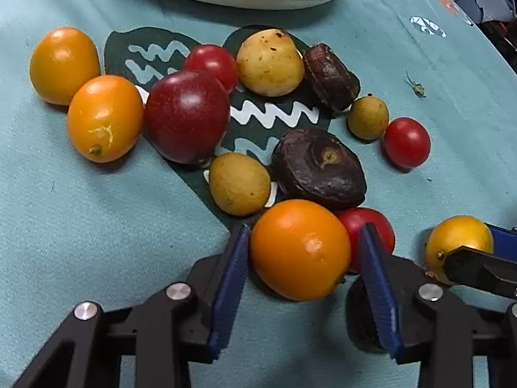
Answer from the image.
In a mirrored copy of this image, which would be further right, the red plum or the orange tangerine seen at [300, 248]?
The red plum.
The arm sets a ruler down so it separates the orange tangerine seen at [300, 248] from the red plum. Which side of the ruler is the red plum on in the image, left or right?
Left.
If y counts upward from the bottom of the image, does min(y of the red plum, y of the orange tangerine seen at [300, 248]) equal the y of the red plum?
No.
